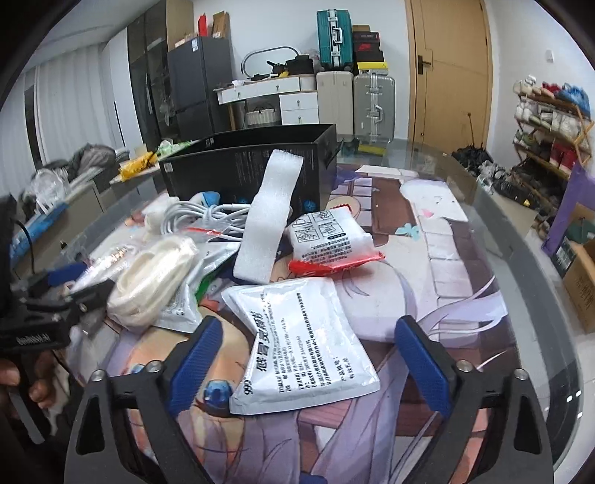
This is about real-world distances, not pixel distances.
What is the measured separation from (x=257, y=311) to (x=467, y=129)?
8.838 ft

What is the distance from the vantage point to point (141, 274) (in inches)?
4.84

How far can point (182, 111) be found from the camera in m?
1.804

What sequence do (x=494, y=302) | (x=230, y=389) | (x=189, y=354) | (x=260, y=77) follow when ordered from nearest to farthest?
(x=189, y=354)
(x=230, y=389)
(x=494, y=302)
(x=260, y=77)

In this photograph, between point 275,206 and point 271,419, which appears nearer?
point 271,419

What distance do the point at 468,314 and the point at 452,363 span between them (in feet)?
0.249

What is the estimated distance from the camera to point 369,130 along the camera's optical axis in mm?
1646

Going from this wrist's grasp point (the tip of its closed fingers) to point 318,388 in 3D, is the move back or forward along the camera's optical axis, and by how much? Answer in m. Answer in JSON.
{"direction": "back", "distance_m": 0.040}

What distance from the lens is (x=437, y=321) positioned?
120 millimetres

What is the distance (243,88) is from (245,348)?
7.429 ft

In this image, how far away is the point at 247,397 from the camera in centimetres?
8.3

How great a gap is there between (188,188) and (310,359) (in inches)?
7.97

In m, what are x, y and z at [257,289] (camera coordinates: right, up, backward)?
(-0.029, -0.018, -0.130)

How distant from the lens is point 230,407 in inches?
3.22

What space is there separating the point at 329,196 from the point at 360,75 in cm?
186.0

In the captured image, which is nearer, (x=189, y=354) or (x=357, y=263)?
(x=189, y=354)

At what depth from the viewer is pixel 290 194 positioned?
0.148 meters

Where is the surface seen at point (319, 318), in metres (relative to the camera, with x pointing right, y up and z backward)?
(0.006, -0.032, -0.120)

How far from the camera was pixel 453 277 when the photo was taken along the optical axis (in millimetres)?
145

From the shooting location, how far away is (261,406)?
83mm

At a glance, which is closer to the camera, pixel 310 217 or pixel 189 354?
pixel 189 354

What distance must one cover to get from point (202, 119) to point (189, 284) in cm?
245.0

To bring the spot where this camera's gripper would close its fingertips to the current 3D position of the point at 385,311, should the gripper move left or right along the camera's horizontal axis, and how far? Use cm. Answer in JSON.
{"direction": "right", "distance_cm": 4.6}

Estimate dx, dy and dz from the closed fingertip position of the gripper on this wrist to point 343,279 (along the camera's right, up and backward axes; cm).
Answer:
(2.2, 2.2, -2.3)

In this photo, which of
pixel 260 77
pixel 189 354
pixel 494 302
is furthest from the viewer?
pixel 260 77

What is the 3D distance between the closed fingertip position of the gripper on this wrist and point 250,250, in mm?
54

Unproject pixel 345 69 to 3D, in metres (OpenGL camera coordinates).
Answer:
(0.304, 1.564, -1.398)
